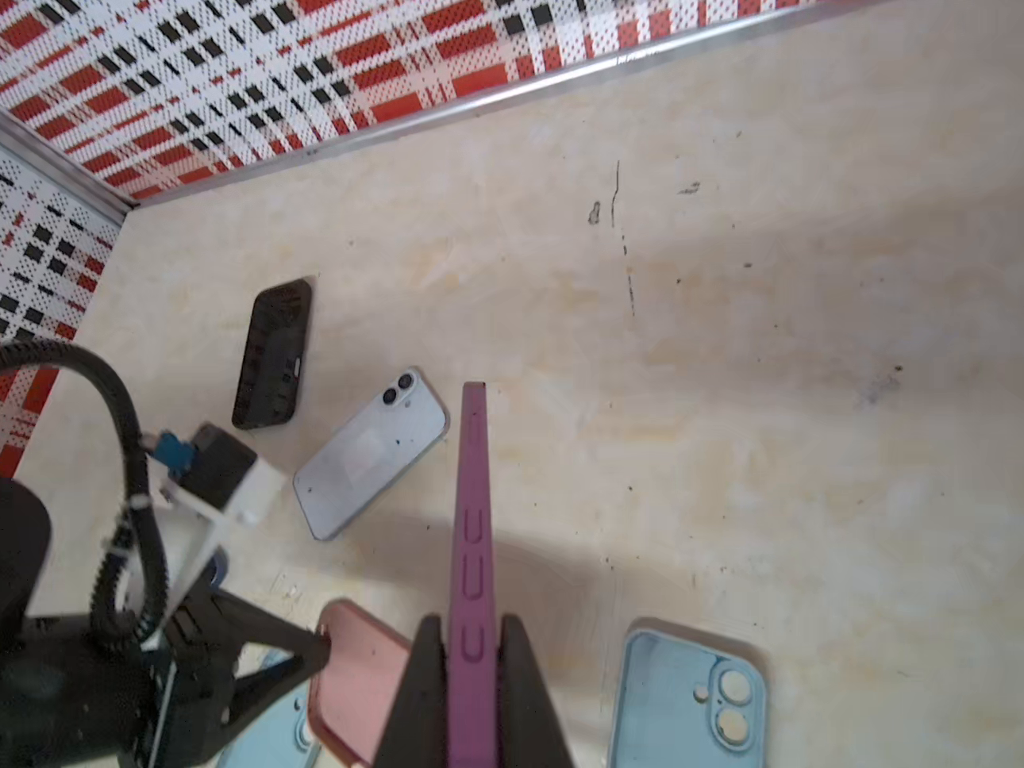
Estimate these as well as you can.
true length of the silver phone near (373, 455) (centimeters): 15.0
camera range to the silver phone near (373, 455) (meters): 0.450
